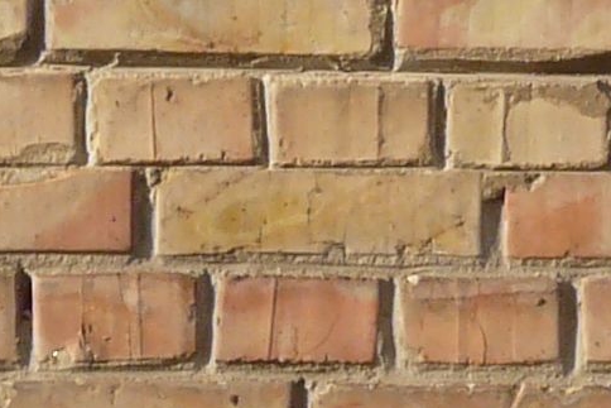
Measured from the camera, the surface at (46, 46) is one hundred forty-six centimetres away.
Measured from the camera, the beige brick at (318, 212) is one hundred forty-six centimetres away.
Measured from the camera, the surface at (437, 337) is one hundred forty-six centimetres away.
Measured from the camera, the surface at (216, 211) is one hundred forty-six centimetres away.
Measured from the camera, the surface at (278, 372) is one hundred forty-six centimetres away.
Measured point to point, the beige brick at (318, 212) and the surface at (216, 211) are eight centimetres apart.
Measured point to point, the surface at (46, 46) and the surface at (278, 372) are thirty centimetres apart.
